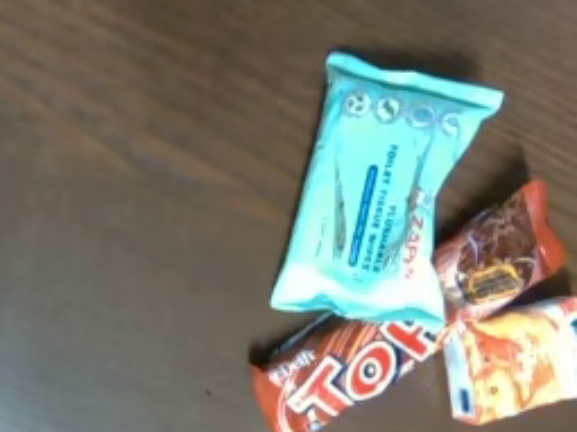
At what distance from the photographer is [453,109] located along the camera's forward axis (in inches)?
14.35

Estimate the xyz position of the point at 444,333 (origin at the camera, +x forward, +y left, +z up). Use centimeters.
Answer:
(36.8, -7.6, -5.9)

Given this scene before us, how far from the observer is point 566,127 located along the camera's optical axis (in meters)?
0.427

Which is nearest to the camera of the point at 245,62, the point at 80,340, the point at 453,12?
the point at 80,340

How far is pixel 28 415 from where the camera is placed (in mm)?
341

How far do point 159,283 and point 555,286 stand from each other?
0.220m

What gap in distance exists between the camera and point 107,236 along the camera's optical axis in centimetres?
35.5

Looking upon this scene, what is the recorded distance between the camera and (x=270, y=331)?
1.235 ft

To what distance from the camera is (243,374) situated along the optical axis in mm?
372

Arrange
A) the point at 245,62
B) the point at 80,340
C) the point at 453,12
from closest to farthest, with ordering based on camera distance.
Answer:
the point at 80,340
the point at 245,62
the point at 453,12

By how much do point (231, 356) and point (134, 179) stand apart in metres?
0.101

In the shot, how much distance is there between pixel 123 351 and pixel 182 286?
44mm

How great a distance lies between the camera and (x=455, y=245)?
0.382 m

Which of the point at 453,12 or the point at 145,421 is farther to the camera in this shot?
the point at 453,12

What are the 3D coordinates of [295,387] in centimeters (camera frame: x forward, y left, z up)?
(35.9, -0.3, -8.5)

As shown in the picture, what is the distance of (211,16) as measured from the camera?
1.227ft

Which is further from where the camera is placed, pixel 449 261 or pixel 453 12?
pixel 453 12

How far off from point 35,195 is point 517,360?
0.833 feet

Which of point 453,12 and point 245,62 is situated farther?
point 453,12

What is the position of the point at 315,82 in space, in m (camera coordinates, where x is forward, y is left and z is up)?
(0.388, -0.012, 0.067)

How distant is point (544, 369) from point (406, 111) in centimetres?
14.9

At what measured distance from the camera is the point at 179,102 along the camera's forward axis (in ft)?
1.207

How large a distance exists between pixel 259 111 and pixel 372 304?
11.2 centimetres
